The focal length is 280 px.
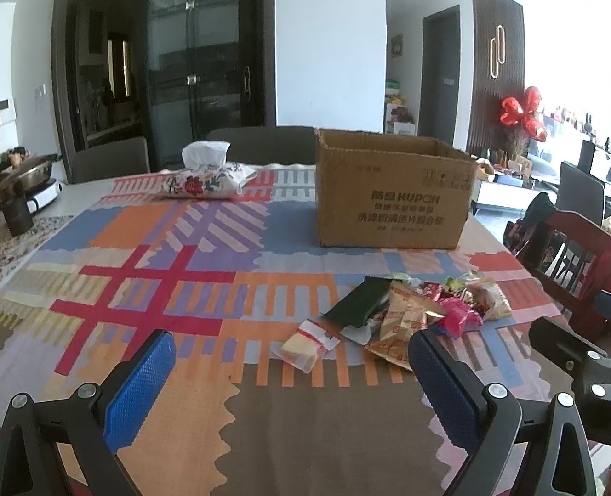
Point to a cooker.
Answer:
(26, 178)

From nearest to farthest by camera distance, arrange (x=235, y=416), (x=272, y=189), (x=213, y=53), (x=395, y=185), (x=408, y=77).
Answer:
1. (x=235, y=416)
2. (x=395, y=185)
3. (x=272, y=189)
4. (x=213, y=53)
5. (x=408, y=77)

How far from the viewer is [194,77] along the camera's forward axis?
1334mm

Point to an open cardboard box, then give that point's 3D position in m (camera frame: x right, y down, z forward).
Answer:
(392,192), at (0.117, -0.075, 0.361)

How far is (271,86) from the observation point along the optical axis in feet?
4.28

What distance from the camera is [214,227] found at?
465 mm

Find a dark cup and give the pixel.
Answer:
[17,214]

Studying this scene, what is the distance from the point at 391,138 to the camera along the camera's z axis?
453 mm

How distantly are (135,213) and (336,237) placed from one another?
1.392 ft

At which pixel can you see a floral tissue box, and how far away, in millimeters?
[208, 178], 546 millimeters

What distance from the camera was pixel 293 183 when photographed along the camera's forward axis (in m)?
0.65

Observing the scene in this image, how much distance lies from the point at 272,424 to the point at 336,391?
61 millimetres

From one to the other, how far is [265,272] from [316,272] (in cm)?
6.5

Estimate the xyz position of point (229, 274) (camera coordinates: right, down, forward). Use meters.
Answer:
(-0.098, 0.034, 0.356)

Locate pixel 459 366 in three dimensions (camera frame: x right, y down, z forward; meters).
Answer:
(0.050, 0.038, 0.076)

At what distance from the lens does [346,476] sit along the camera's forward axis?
0.15 meters

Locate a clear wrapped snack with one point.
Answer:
[306,343]

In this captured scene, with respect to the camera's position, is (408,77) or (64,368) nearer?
(64,368)

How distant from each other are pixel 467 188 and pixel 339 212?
19.2cm

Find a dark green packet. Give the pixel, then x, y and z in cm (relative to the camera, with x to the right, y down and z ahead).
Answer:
[357,306], at (5.4, 6.1, 28.7)

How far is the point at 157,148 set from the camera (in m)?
1.55

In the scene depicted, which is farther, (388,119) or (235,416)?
(388,119)

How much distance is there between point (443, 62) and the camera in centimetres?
239.7
